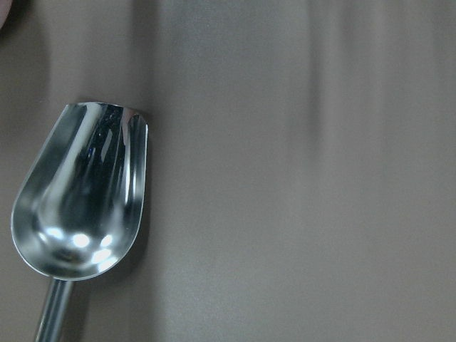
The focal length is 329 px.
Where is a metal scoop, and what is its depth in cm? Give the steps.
Location: (79, 200)
Opposite edges: (19, 193), (129, 248)
Size in the image = √((129 − 19)² + (248 − 193)²) = 123 px
Physical size ≈ 9.6 cm
Depth = focal length × physical size ÷ size in the image = 329 × 9.6 ÷ 123 = 25.7 cm
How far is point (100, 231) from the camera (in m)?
0.268
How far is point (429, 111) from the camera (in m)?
0.316
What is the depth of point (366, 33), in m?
0.311
